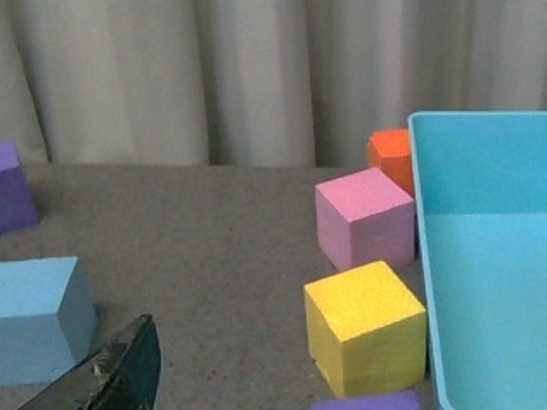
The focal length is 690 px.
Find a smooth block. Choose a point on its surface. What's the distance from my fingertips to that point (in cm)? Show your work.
Where the fingertips would meet: pixel (425, 334), depth ~ 10.0 cm
Smooth block: pixel (30, 319), depth ~ 43.1 cm
Forward = object depth - fingertip depth = 43.1 - 10.0 = 33.1 cm
Right of the fingertips ~ -22.2 cm
Down from the fingertips ~ 6.5 cm
Distance = sqrt(forward**2 + right**2 + down**2) = sqrt(33.1**2 + (-22.2)**2 + 6.5**2) = 40.4 cm
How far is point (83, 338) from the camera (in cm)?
47.8
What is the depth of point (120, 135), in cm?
70.9
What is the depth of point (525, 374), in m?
0.466
